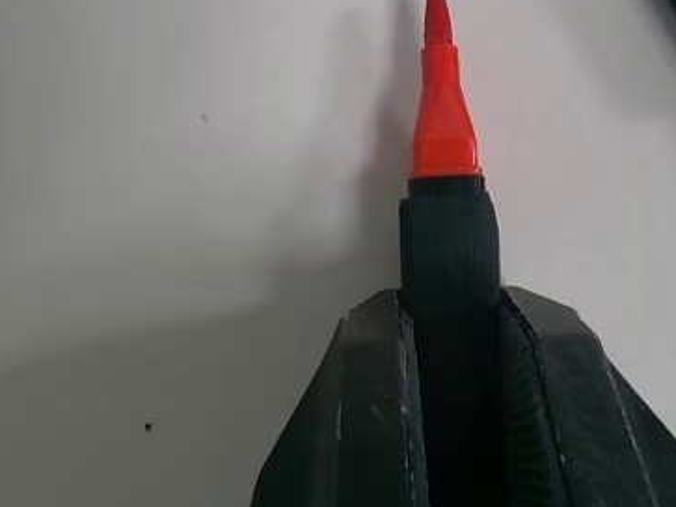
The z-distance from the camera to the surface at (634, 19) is 107 millimetres.
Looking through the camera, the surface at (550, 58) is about 106 millimetres away.
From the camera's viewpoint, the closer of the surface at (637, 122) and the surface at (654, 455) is the surface at (654, 455).
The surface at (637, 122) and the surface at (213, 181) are 62 millimetres apart.
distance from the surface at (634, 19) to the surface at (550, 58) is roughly 14 millimetres
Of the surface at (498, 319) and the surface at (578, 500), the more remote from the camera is the surface at (498, 319).
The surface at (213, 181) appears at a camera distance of 105 millimetres.
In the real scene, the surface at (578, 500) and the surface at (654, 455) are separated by 10 millimetres, point to point.
